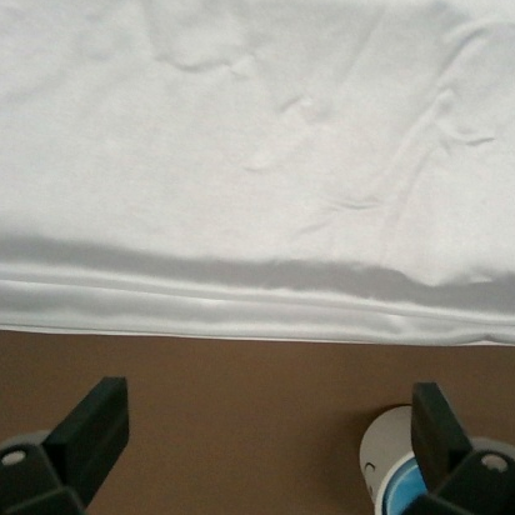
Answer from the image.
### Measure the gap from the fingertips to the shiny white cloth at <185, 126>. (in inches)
12

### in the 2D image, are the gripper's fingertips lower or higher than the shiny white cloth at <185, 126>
lower

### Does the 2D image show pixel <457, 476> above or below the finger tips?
below

